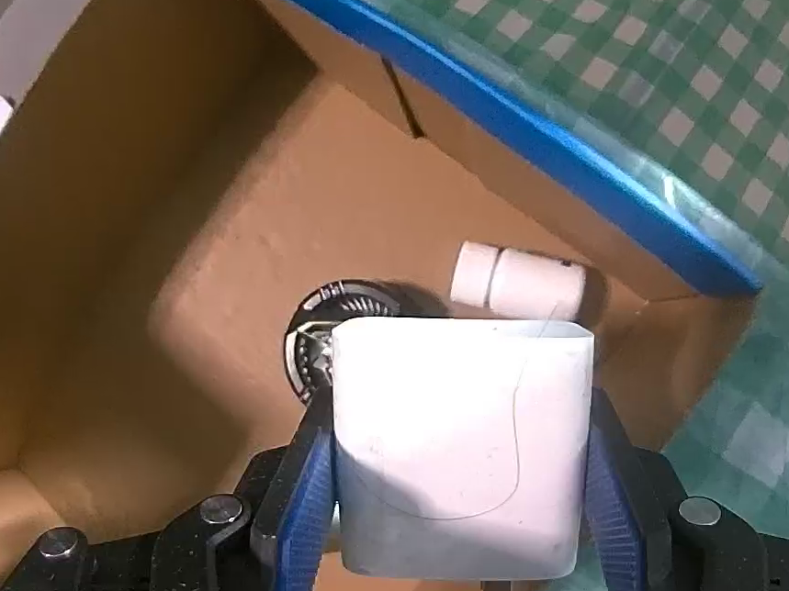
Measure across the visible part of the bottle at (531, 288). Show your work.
True size ≈ 4.9 cm
Endpoints: (455, 270), (582, 300)
Size in the image = sqrt((582 - 455)^2 + (300 - 270)^2) = 130 px
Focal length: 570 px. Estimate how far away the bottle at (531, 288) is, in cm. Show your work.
Depth = focal length * true size / size in the image = 570 * 4.9 / 130 = 21.5 cm
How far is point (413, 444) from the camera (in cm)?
10.1
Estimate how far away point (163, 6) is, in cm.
17.9
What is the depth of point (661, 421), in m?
0.130
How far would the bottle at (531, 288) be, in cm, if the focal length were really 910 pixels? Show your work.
Depth = focal length * true size / size in the image = 910 * 4.9 / 130 = 34.3 cm
